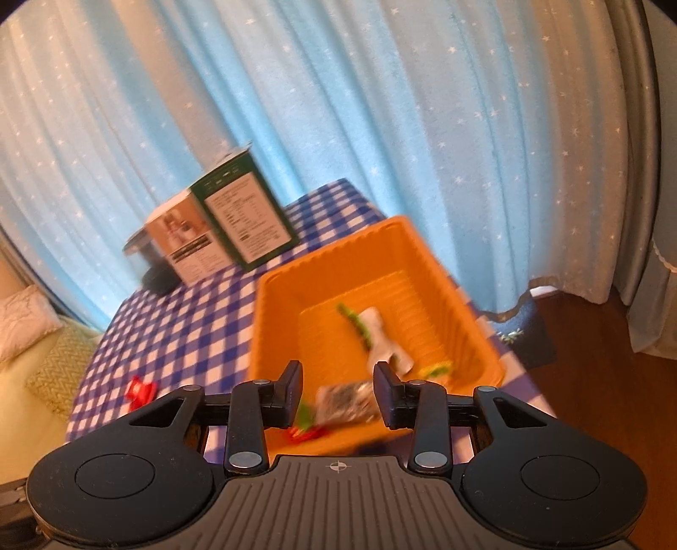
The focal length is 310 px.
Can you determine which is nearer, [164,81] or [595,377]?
[164,81]

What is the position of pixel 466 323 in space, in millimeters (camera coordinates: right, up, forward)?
(103, -24, 237)

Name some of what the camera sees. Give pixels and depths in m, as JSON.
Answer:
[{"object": "dark-and-silver wrapped snack", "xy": [345, 402], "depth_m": 0.281}]

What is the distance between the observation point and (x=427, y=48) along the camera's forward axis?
0.556 meters

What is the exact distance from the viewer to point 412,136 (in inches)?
28.88

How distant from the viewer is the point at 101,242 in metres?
0.976

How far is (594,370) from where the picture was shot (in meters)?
0.820

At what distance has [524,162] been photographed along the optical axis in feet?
2.457

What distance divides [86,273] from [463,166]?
154.6cm

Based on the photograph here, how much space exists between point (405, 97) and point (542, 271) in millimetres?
850

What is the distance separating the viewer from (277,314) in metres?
0.396

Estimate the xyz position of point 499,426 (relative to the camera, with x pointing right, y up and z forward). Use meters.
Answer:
(0.039, -0.032, 0.064)

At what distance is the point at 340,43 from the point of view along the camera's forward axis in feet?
1.972

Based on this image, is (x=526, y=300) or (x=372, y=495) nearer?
(x=372, y=495)

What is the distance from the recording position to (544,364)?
3.092 ft

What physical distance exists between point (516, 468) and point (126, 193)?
114.3 cm

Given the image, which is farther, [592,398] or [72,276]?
[72,276]

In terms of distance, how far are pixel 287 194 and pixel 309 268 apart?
501mm
